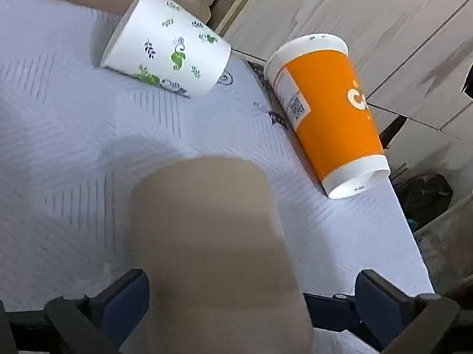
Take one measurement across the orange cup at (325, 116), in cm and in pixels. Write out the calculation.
Physical size ≈ 7.1 cm
Opposite edges: (294, 133), (364, 96)
Size in pixels = √((364 − 294)² + (133 − 96)²) = 79 px
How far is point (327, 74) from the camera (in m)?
0.33
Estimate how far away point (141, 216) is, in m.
0.17
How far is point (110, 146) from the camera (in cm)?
24.4
